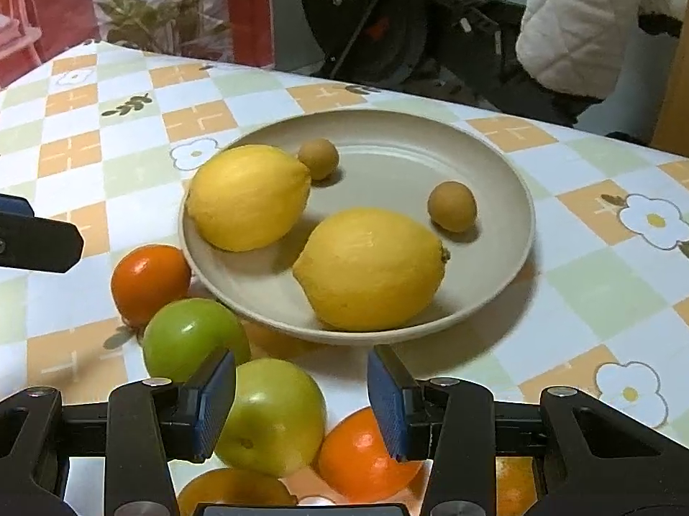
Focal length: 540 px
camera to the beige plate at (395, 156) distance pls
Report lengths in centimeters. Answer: Around 35.2 cm.
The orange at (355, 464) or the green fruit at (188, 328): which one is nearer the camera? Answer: It looks like the orange is nearer.
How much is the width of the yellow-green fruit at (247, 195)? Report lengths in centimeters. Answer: I'd say 5.8 cm.
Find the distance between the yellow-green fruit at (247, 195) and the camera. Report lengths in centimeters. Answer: Roughly 26.9 cm from the viewpoint.
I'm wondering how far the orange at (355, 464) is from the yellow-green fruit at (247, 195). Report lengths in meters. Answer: About 0.143 m, straight-line.
